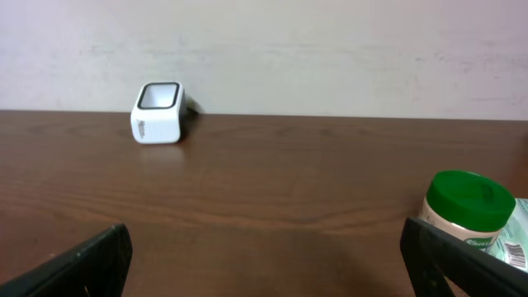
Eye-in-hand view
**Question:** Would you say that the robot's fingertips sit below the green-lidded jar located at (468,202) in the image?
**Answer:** yes

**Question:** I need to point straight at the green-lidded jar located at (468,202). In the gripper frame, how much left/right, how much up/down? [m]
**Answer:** 0.186 to the right, 0.074 down

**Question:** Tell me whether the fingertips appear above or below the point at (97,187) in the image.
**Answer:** below

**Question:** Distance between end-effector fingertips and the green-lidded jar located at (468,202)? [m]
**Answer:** 0.237

